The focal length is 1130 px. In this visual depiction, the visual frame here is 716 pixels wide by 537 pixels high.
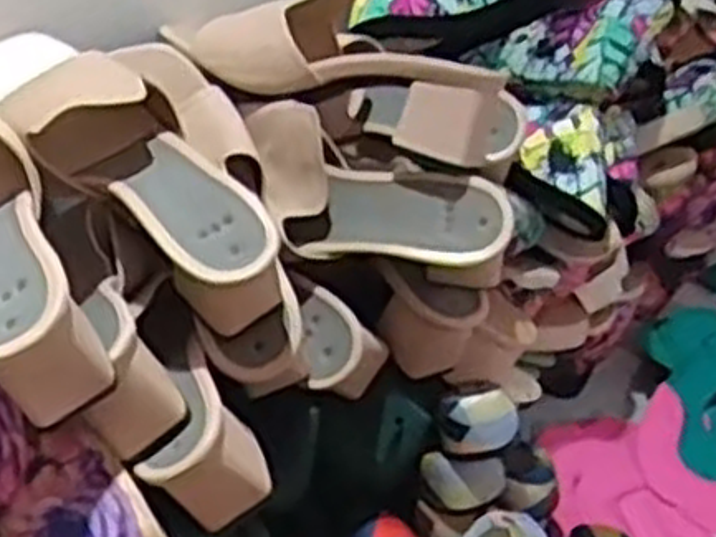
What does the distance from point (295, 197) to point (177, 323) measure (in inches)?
4.52

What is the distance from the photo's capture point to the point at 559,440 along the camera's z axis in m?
0.91

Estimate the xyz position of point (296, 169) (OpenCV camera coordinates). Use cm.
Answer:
(-3.8, -6.1, 69.7)

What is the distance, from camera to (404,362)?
2.450 feet

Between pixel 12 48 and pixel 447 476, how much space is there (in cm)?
38.3

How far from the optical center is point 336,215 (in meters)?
0.71

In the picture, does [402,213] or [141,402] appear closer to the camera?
[141,402]

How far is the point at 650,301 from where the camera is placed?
1033 millimetres

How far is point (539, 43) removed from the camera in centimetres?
88.4

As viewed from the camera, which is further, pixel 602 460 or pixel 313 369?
pixel 602 460

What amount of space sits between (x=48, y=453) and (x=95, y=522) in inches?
1.85

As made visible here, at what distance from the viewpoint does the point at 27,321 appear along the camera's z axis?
49.3 cm

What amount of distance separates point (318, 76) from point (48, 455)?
0.28 m

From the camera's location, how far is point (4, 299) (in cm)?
50.5

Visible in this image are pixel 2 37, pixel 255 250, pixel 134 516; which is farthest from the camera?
pixel 2 37

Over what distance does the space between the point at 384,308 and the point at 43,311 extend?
0.29 m

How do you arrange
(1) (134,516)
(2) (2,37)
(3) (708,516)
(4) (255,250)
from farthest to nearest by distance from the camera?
(3) (708,516), (2) (2,37), (4) (255,250), (1) (134,516)

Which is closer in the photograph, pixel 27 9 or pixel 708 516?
pixel 27 9

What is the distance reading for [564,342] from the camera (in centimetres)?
87.6

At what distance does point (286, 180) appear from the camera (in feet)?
2.30

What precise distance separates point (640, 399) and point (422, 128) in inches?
15.16

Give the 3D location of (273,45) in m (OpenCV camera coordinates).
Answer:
(-0.052, -0.137, 0.695)

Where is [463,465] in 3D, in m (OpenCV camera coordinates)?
(0.068, 0.127, 0.737)
